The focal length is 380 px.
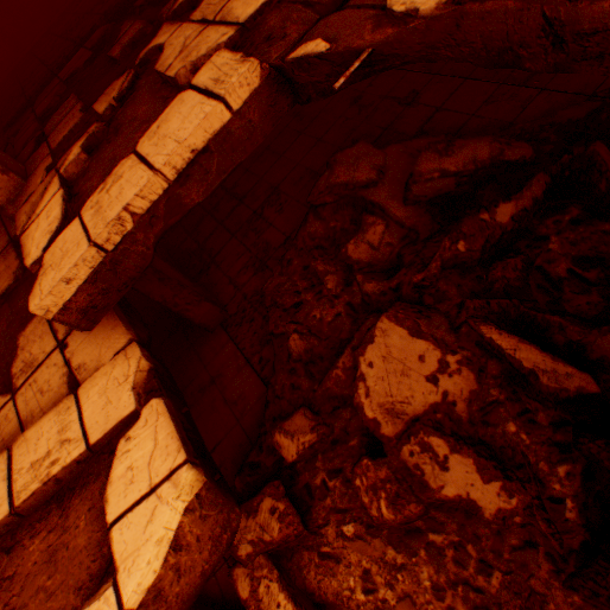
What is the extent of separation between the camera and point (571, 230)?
9.76 feet

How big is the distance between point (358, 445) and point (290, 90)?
9.62ft

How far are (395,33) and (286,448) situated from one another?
3.32 m

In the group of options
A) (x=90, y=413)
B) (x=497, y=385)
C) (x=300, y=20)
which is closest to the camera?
(x=300, y=20)

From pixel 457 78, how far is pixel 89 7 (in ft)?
21.3

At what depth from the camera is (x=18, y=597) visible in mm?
2020

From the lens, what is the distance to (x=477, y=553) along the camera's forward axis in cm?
287

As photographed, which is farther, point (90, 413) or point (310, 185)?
point (310, 185)

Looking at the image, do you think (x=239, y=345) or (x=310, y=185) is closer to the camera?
(x=239, y=345)

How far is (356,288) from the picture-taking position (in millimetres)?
4200

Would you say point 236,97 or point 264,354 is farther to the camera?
point 264,354

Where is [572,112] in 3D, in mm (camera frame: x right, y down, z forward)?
(2780, -2007, 3993)

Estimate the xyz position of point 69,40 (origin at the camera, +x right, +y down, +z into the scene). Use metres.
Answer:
(-3.86, -4.32, 6.08)

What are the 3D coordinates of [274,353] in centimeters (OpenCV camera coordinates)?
(-38, 59, 468)

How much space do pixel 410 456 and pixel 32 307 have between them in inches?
112

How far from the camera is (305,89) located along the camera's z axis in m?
2.33

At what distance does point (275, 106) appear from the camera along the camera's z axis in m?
2.37

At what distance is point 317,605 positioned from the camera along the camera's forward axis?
10.8 feet

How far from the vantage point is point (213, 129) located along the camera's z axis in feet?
7.30

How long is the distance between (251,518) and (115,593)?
6.47 ft

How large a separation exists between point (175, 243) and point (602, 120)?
21.8ft

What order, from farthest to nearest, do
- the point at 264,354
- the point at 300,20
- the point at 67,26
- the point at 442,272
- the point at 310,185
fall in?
1. the point at 67,26
2. the point at 310,185
3. the point at 264,354
4. the point at 442,272
5. the point at 300,20

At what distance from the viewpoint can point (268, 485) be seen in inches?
142
